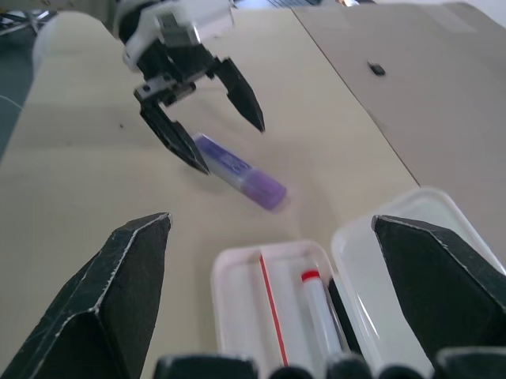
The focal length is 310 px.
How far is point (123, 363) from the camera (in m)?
0.063
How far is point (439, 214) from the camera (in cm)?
19.4
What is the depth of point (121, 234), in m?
0.074
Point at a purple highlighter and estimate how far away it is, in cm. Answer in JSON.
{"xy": [243, 177], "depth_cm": 27.9}
